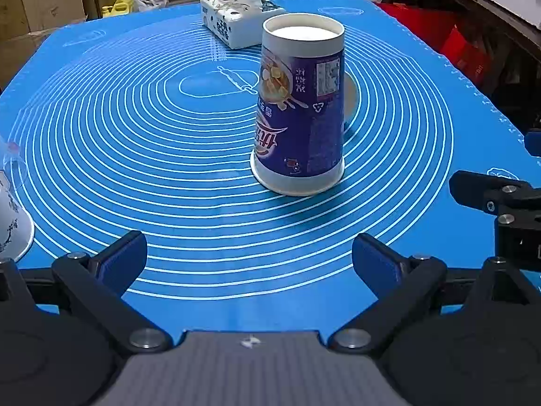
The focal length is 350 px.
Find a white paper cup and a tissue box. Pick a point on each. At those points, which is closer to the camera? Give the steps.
White paper cup: at (296, 156), depth ≈ 25.0 cm
Tissue box: at (236, 22), depth ≈ 44.8 cm
Compare the depths: 25.0 < 44.8
Closer to the camera: white paper cup
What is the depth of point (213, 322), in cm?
19.4
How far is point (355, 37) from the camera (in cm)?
50.6
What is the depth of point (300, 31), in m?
0.216
